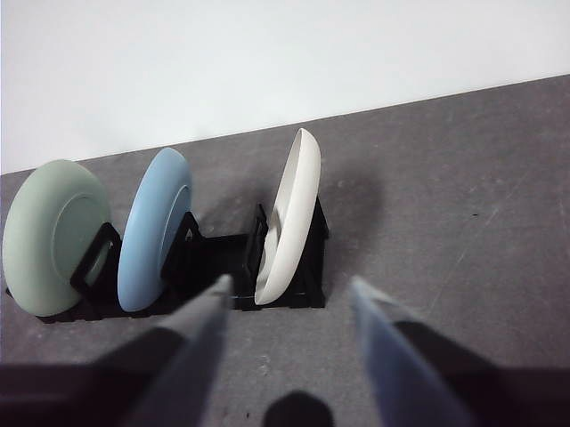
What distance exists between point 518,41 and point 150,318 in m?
0.681

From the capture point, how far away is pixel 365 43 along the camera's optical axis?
659mm

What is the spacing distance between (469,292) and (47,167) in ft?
1.645

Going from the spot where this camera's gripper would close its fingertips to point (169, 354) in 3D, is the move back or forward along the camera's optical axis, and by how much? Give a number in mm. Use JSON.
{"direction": "back", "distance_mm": 51}

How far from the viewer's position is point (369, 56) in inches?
26.52

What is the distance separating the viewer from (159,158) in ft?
1.422

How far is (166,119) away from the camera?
806 mm

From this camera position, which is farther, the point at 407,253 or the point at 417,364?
the point at 407,253

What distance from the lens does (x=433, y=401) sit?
0.253ft

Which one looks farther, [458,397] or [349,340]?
[349,340]

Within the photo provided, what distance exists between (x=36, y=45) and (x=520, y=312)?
33.88 inches

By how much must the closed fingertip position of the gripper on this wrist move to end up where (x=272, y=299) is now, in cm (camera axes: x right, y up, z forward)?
(-1.9, -6.2, 27.1)

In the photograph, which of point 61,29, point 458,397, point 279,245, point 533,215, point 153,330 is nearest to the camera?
point 458,397

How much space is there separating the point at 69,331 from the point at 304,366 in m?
0.337

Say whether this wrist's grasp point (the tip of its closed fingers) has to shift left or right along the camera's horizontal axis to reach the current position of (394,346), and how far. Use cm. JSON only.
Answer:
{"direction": "right", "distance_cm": 2.4}

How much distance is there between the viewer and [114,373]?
6.1 cm

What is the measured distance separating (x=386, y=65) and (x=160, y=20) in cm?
38.3

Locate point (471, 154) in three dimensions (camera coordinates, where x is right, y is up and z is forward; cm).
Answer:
(25.6, 8.3, 57.6)

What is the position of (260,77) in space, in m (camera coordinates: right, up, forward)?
(-0.057, 0.242, 0.722)

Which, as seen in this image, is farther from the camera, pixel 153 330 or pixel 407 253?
pixel 407 253

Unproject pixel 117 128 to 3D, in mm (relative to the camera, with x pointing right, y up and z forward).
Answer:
(-362, 174, 835)

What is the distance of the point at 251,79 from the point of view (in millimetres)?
727

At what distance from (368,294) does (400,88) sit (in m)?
0.649

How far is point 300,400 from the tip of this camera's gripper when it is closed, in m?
0.307

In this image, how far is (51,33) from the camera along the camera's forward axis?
2.321ft

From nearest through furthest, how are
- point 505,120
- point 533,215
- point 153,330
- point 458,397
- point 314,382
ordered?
point 458,397
point 153,330
point 314,382
point 533,215
point 505,120

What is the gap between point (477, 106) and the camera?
2.135ft
